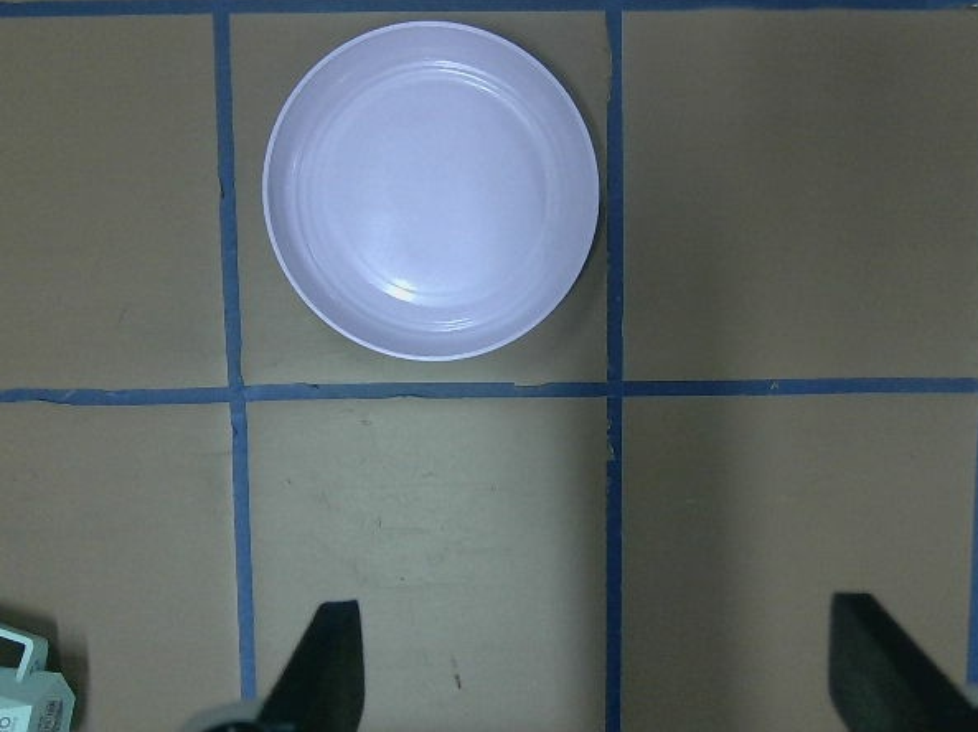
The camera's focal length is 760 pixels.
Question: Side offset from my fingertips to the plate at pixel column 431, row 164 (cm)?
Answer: 8 centimetres left

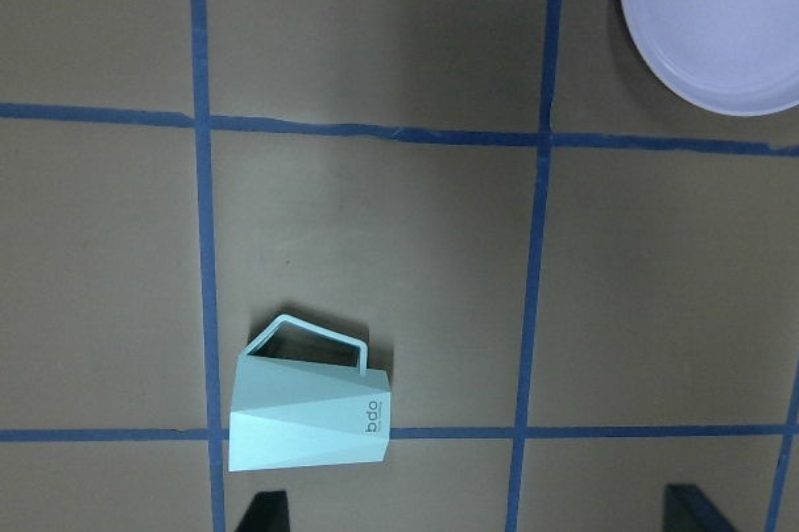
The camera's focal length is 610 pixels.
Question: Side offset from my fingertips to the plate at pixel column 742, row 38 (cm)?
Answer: 22 centimetres right

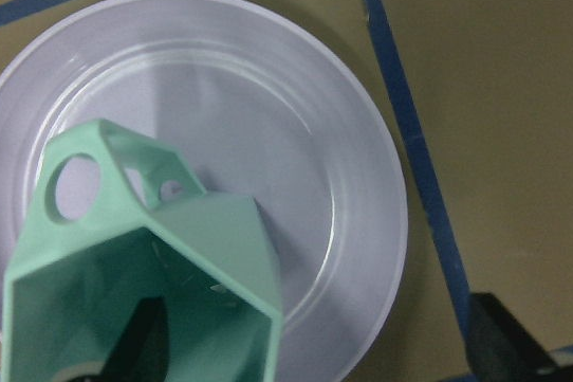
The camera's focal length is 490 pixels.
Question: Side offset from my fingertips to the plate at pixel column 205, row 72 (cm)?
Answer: 5 centimetres left

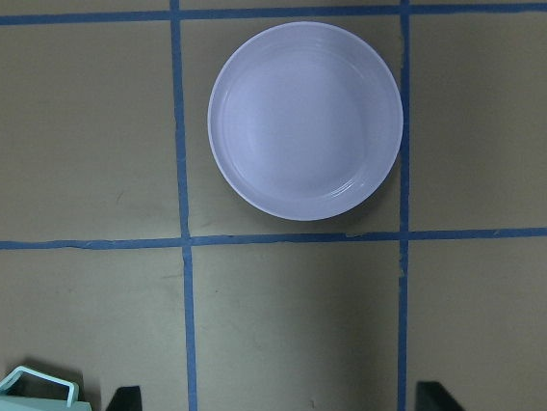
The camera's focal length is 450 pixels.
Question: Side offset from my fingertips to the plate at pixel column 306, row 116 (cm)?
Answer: 5 centimetres right

